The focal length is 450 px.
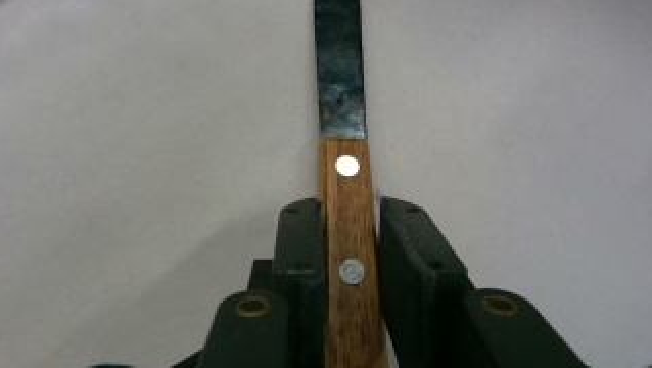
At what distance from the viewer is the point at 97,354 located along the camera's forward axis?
0.319 feet

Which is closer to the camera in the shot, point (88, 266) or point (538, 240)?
point (88, 266)

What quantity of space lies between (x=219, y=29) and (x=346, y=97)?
0.05 m

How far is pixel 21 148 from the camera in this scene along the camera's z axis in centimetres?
11.3

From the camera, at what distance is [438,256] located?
2.91 inches

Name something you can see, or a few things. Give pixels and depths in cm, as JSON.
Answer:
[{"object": "riveted handle", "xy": [350, 297], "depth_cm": 8.3}]

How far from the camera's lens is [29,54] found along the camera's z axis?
123 mm

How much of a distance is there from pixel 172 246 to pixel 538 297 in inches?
3.89

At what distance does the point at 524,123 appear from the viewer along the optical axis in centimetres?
14.4

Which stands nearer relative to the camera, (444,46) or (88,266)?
(88,266)

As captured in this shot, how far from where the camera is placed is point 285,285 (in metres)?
0.07

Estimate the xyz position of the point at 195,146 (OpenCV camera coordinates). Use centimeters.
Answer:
(-3.6, -1.0, 12.1)

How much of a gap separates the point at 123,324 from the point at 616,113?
0.537ft

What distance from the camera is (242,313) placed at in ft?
0.21

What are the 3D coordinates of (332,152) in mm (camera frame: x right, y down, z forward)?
(1, -7, 99)

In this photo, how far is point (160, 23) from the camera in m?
0.14

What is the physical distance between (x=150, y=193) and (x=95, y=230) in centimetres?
1.6

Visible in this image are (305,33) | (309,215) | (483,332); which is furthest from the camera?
(305,33)
